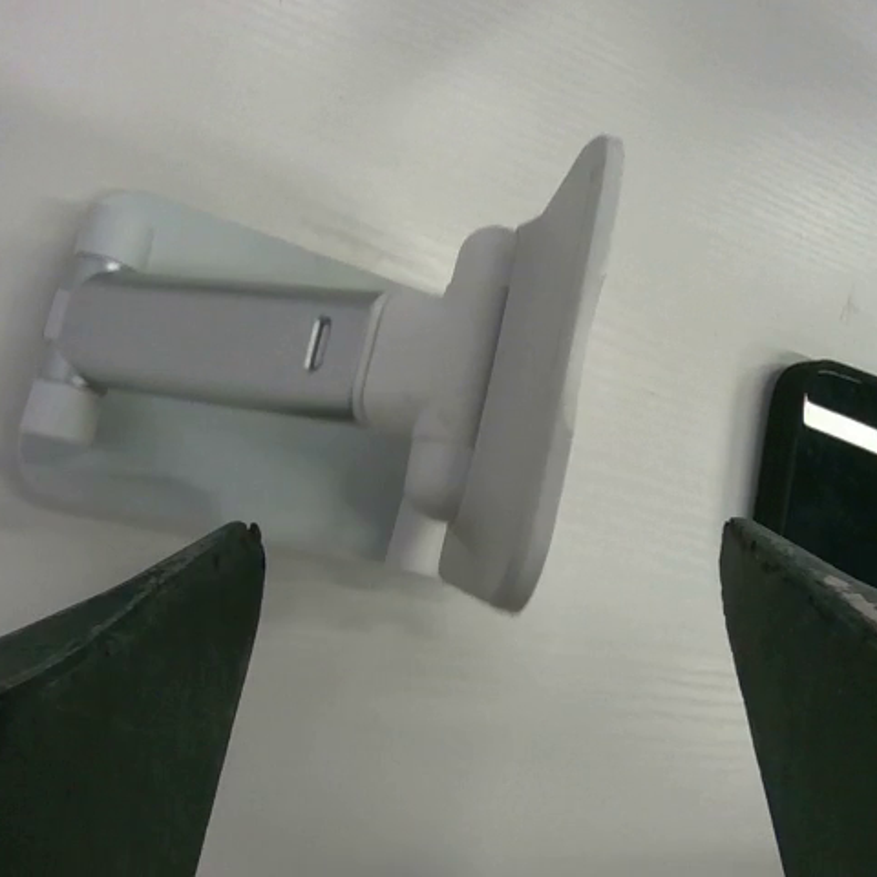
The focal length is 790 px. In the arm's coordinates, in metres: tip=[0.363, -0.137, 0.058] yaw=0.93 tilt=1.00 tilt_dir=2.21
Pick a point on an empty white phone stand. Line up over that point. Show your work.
Empty white phone stand: pixel (316, 386)
Going straight down, the gripper lands at: (412, 528)
Offset right in the image ~ -0.036 m
Offset up in the image ~ 0.025 m
Image right, in the arm's axes = (cos(yaw), sin(yaw)) = (cos(0.93), sin(0.93)) = (0.598, 0.802)
Image up, in the arm's axes = (-sin(yaw), cos(yaw)) = (-0.802, 0.598)
Move = offset right * image right + offset up * image up = -0.036 * (0.598, 0.802) + 0.025 * (-0.802, 0.598) = (-0.042, -0.014) m
New position = tip + move = (0.363, -0.137) + (-0.042, -0.014) = (0.321, -0.151) m
Distance to move = sqrt((-0.042)**2 + (-0.014)**2) = 0.044 m
Lined up before moving (within 0.02 m)? 0.044 >= 0.02, so no
